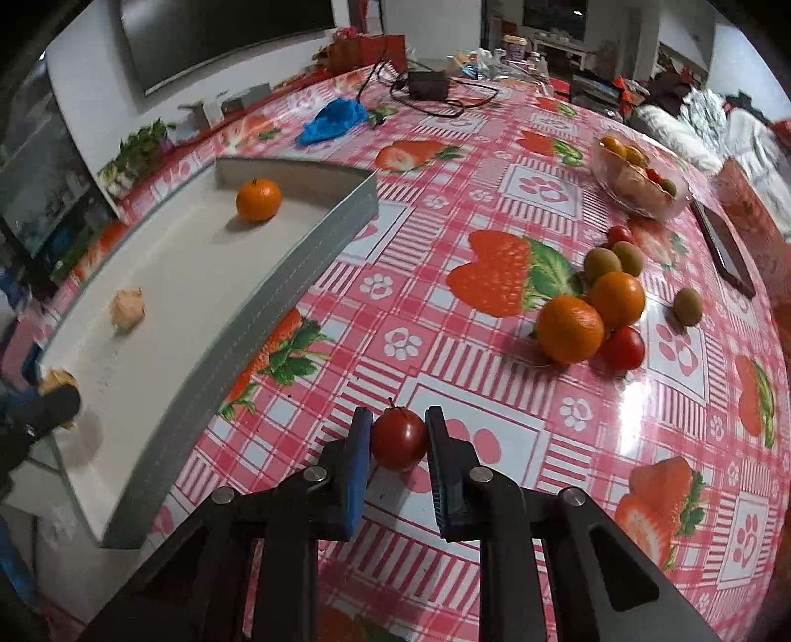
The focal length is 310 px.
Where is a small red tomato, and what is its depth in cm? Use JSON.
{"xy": [400, 440], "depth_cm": 10.0}
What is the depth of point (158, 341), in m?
0.16
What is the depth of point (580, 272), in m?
0.17
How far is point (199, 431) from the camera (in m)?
0.13
